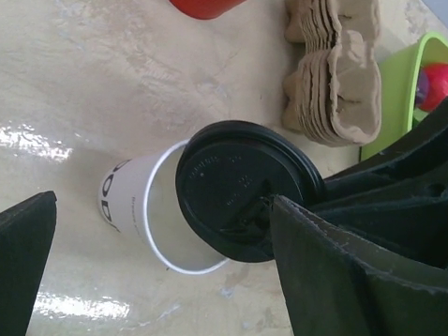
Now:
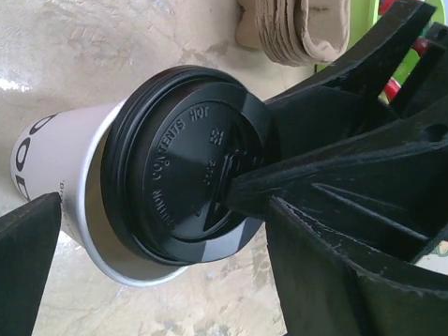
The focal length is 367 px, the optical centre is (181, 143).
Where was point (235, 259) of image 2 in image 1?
[271, 317]
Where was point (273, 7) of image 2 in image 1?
[309, 97]
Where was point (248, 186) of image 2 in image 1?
moved
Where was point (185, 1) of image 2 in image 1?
[239, 90]
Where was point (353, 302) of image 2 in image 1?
on the gripper
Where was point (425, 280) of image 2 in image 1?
on the gripper
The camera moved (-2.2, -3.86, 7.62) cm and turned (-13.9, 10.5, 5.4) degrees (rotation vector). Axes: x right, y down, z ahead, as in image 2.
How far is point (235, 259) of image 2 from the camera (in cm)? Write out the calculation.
Match in image 1: (271, 317)
Lens distortion: small
Without the rotation = (271, 317) rotated by (13.9, -10.5, -5.4) degrees = (208, 209)
Shift in y = 209 - 259 = -50 px
Pixels from centre = 209 - 143 = 66 px
Depth = (focal length × move down - pixels from centre × move ahead) / shift = (367 × (-3.86) - 66 × 7.62) / (-50) = (-1416.62 - 502.92) / (-50) = -1919.54 / (-50) = 38.4 cm
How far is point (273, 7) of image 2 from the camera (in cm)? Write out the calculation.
Match in image 1: (309, 97)
Lens distortion: small
Without the rotation = (309, 97) rotated by (13.9, -10.5, -5.4) degrees = (234, -3)
Shift in x = 234 - 273 = -39 px
Pixels from centre = 234 - 181 = 53 px
Depth = (focal length × move right - pixels from centre × move ahead) / shift = (367 × (-2.2) - 53 × 7.62) / (-39) = (-807.4 - 403.86) / (-39) = -1211.26 / (-39) = 31.1 cm
